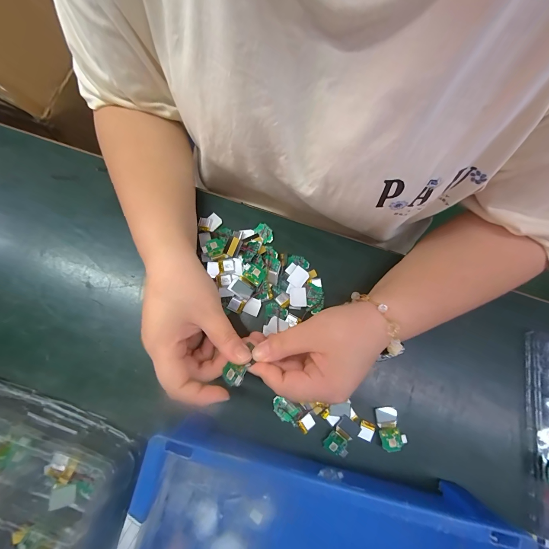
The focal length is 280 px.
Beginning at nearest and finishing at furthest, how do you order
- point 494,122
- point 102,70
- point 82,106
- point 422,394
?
point 494,122, point 102,70, point 422,394, point 82,106

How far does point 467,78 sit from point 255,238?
228 mm

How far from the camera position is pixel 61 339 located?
31.2 centimetres

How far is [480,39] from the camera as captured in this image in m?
0.144

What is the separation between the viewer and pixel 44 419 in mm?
249

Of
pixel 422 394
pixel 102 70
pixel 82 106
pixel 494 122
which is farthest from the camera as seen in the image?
pixel 82 106

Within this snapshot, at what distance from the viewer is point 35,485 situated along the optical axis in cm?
23.8

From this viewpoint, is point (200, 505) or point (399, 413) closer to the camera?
point (200, 505)

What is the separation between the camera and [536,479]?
0.273m

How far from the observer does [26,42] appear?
0.393 m

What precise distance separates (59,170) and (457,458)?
55.7 cm

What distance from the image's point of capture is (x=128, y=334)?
306 mm

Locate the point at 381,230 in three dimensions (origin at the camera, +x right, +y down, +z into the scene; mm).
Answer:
(112, -46, 292)

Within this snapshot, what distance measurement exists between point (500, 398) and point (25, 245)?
560mm

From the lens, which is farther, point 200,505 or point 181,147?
point 181,147

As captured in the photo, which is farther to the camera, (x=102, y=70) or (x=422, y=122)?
(x=102, y=70)

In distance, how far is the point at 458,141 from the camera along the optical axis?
18.7 cm

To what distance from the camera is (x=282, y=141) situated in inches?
8.61

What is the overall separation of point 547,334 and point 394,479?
0.746 ft

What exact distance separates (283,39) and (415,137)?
0.109 metres

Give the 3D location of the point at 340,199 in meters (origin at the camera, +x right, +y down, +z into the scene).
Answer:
(0.058, -0.066, 0.246)

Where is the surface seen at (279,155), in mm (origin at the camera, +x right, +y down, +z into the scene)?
(4, -98, 230)

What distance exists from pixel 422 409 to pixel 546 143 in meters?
0.254
